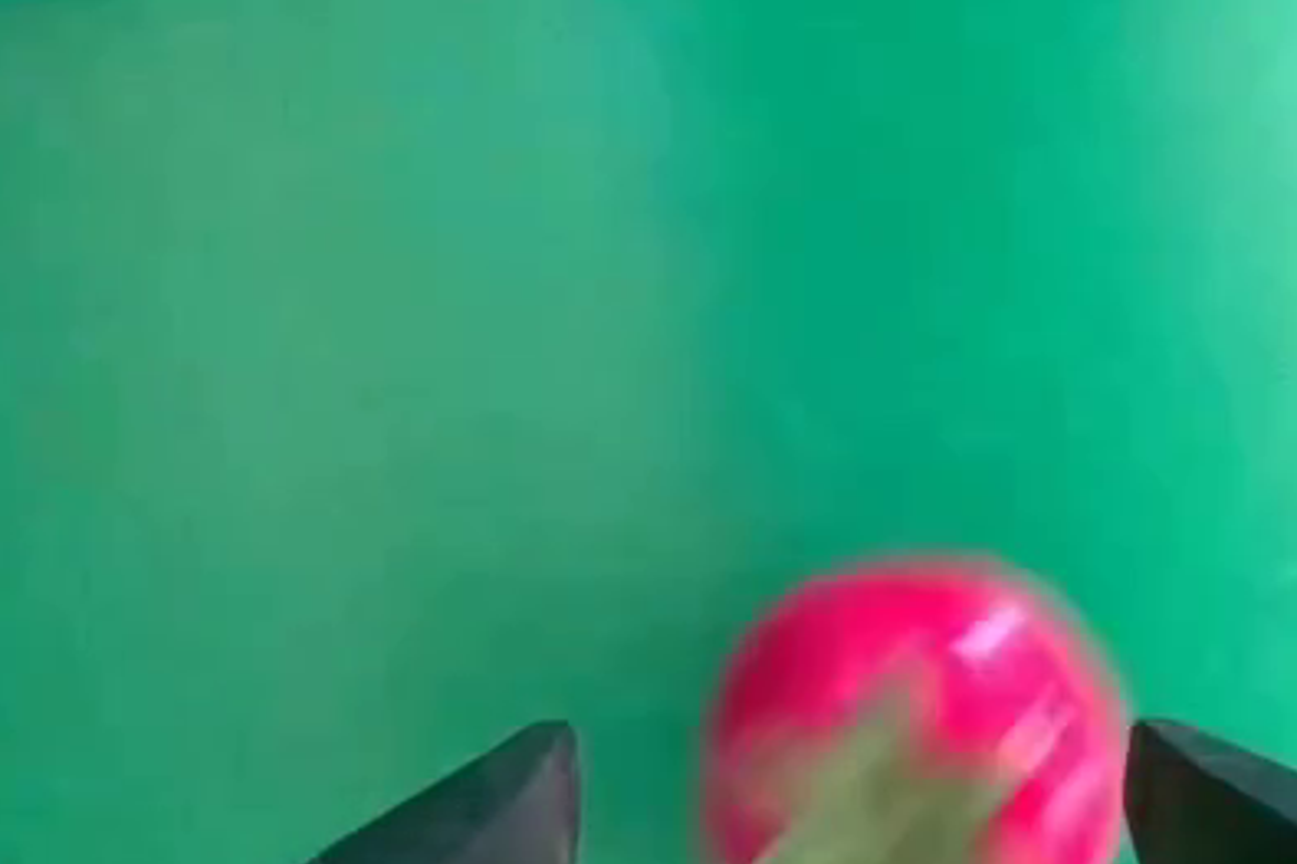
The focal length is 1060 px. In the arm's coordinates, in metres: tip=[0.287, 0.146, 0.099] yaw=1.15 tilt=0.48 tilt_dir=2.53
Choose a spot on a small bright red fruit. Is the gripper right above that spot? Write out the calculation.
Small bright red fruit: pixel (914, 780)
Going straight down, the gripper lands at: (816, 738)
Error right in the image ≈ 0.014 m
Error up in the image ≈ -0.006 m
Image right, in the arm's axes = (cos(yaw), sin(yaw)) = (cos(1.15), sin(1.15)) = (0.408, 0.913)
Image up, in the arm's axes = (-sin(yaw), cos(yaw)) = (-0.913, 0.408)
Move = error right × image right + error up × image up = 0.014 × (0.408, 0.913) + (-0.006) × (-0.913, 0.408) = (0.011, 0.010) m
Target = tip + move = (0.287, 0.146) + (0.011, 0.010) = (0.298, 0.156) m
Length of the move = √(0.011² + 0.010²) = 0.015 m
Lined up (within 0.02 m)? 0.015 < 0.02, so yes
